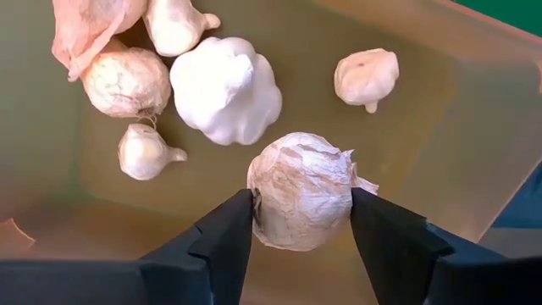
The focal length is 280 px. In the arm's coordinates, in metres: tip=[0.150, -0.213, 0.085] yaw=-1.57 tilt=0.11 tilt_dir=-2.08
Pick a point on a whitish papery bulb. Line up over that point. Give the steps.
Whitish papery bulb: at (302, 189)
Spot straight below the gripper: (298, 203)
Offset right in the image ≈ -0.001 m
Offset up in the image ≈ 0.012 m
Image right, in the arm's axes = (cos(yaw), sin(yaw)) = (cos(-1.57), sin(-1.57)) = (0.001, -1.000)
Image up, in the arm's axes = (-sin(yaw), cos(yaw)) = (1.000, 0.001)
Move = offset right × image right + offset up × image up = -0.001 × (0.001, -1.000) + 0.012 × (1.000, 0.001) = (0.012, 0.001) m
Goal = tip + move = (0.150, -0.213) + (0.012, 0.001) = (0.162, -0.212) m
Length of the move = √(0.012² + 0.001²) = 0.012 m
Lined up already (within 0.02 m)? 0.012 < 0.02, so yes
